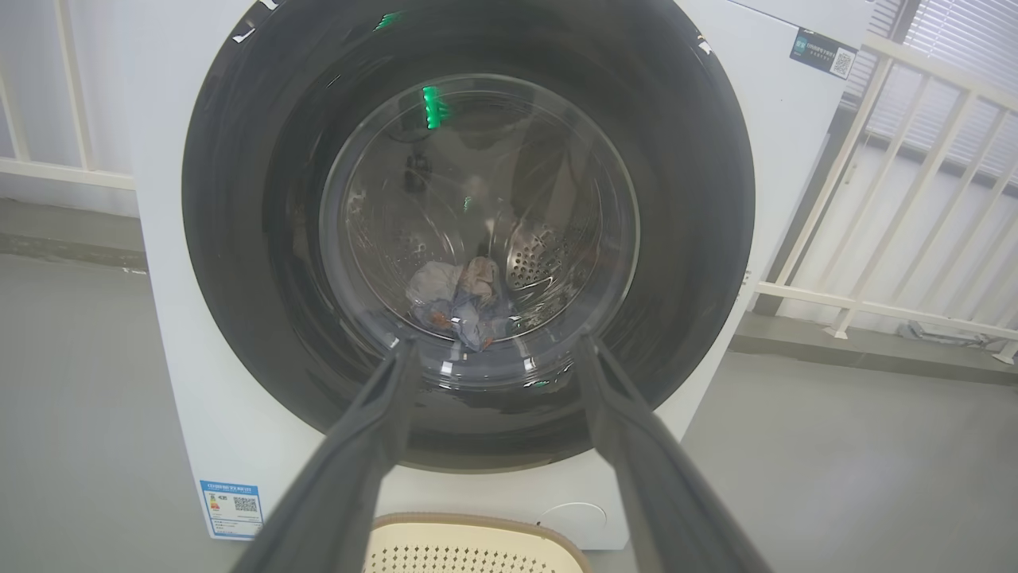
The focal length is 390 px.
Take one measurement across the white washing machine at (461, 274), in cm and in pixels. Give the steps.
Actual size: about 59.0 cm
Opposite edges: (151, 274), (759, 274)
Size in pixels = 759 - 151 = 608 px
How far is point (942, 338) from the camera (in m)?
1.36
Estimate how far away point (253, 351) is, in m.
0.34
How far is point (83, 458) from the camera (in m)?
0.57
